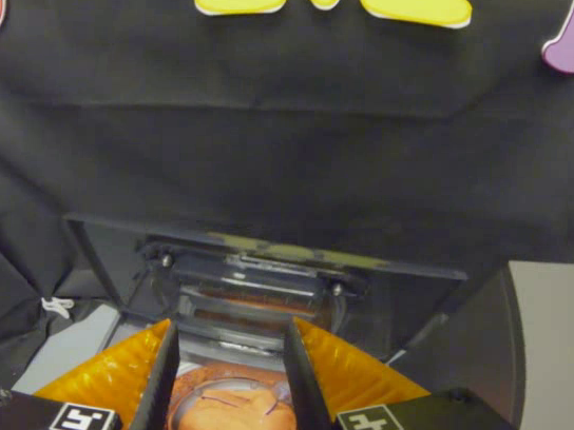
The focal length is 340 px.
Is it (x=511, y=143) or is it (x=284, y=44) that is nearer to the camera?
(x=284, y=44)

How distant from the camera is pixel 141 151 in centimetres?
58.4

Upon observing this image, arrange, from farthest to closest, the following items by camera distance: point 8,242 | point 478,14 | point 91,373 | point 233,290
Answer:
point 8,242 → point 478,14 → point 233,290 → point 91,373

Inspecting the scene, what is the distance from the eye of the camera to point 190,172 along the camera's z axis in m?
0.624

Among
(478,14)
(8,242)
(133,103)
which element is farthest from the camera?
(8,242)

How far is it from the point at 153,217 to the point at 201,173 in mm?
228

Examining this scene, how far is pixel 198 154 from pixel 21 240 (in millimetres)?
749

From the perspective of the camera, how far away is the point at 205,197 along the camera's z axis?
2.245 ft

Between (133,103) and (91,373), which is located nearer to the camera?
(91,373)

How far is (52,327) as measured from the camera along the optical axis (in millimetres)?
1042

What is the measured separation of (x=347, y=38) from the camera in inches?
15.31

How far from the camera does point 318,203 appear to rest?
2.214 feet

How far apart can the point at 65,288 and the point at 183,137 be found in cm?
94.1

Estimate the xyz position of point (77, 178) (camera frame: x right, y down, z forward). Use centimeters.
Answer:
(-47.1, -8.9, 66.0)

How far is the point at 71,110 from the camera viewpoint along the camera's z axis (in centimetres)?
50.4

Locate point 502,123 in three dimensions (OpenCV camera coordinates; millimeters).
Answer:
(383, -168, 480)

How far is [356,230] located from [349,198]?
11.6 centimetres

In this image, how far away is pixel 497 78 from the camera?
41.2cm

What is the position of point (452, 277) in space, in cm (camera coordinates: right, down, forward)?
(13.2, 5.8, 24.3)

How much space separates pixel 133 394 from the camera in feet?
0.273

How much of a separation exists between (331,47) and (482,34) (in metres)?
0.235

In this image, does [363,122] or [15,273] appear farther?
[15,273]

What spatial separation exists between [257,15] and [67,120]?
1.404 ft
